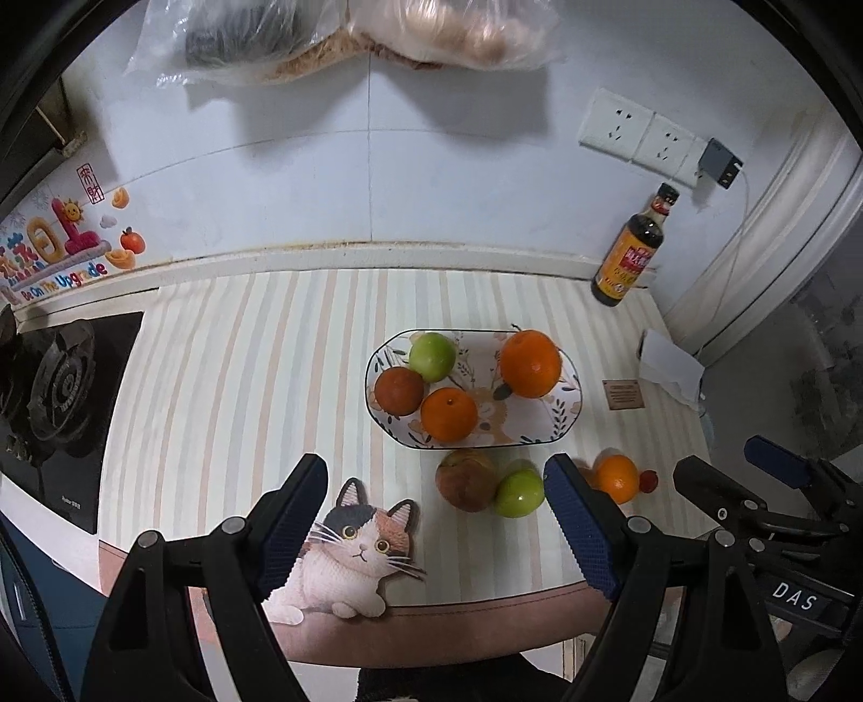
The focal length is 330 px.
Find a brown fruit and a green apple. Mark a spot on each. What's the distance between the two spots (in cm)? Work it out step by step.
Brown fruit: pixel (399, 390), depth ~ 34.7 cm
Green apple: pixel (432, 356), depth ~ 37.1 cm
Gap across the image ~ 5.0 cm
Depth gap = 37.1 - 34.7 = 2.4 cm
Straight-line distance = sqrt(gap across the image**2 + depth gap**2) = sqrt(5.0**2 + 2.4**2) = 5.5 cm
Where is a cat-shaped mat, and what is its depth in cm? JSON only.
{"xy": [350, 561], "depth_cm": 30.6}
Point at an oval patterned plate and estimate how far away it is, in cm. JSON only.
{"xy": [566, 416], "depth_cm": 39.2}
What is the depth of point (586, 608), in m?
0.292
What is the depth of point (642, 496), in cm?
36.6
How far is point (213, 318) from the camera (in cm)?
43.1
